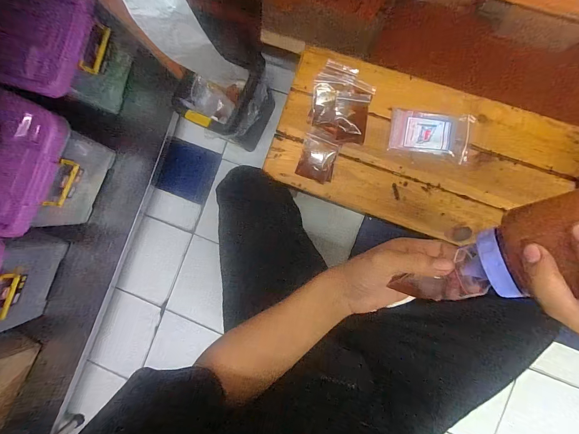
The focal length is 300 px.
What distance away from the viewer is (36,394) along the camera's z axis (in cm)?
107.4

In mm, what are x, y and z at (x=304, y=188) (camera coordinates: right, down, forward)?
(31, -59, 631)

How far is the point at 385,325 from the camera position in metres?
0.478

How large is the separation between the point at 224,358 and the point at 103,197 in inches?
37.50

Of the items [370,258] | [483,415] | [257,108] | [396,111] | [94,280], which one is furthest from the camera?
[94,280]

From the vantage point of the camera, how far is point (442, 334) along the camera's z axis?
511 mm

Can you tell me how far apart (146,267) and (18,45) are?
0.729 metres

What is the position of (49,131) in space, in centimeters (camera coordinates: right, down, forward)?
(-63.3, -22.5, 79.4)

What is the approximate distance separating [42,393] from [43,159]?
884 millimetres

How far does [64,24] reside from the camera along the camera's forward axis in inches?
31.29

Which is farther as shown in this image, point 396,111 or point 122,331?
point 122,331

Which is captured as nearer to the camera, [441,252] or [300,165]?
[441,252]

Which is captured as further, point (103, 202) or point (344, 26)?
point (103, 202)

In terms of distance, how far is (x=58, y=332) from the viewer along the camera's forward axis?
1089 millimetres

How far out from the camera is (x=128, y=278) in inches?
43.11

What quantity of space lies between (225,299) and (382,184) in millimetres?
383

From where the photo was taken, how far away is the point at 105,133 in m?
1.005

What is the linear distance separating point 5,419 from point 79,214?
0.724 m

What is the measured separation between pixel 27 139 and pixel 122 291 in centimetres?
56.6

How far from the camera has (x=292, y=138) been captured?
0.640m

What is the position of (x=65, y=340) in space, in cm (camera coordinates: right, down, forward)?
(-83.5, 46.3, 112.4)

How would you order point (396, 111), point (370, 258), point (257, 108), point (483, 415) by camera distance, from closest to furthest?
point (370, 258), point (396, 111), point (257, 108), point (483, 415)

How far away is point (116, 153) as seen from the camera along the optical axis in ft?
3.496
